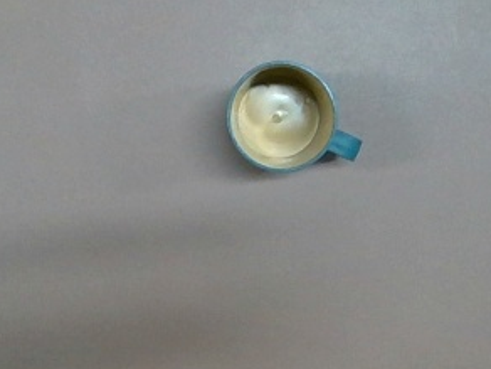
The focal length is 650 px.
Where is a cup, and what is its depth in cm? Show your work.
Location: (281, 105)
Opposite edges: (227, 127), (335, 106)
Size in the image = sqrt((335 - 227)**2 + (127 - 106)**2) = 110 px
Physical size ~ 9.0 cm
Distance = focal length * physical size / size in the image = 650 * 9.0 / 110 = 53.2 cm
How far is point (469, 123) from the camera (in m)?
0.571
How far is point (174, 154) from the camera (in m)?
0.586
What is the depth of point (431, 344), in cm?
61.0
